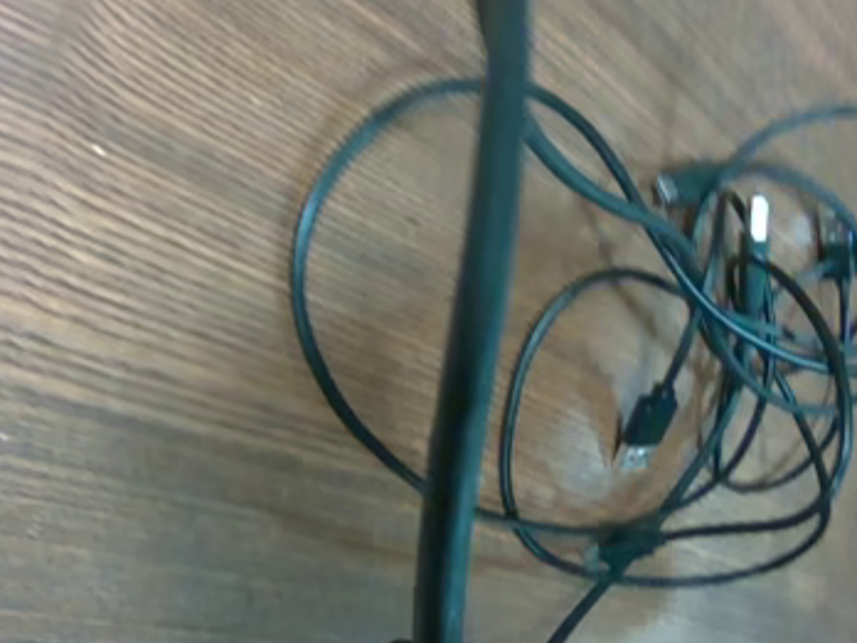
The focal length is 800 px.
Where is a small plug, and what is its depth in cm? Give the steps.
Location: (651, 415)
Opposite edges: (625, 467), (666, 385)
Size in pixels = √((666 - 625)² + (467 - 385)²) = 92 px
Physical size ≈ 3.3 cm
Distance = focal length · physical size / size in pixels = 800 · 3.3 / 92 = 28.7 cm
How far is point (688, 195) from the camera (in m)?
0.28
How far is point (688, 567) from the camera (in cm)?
30.9
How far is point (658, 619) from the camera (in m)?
0.30
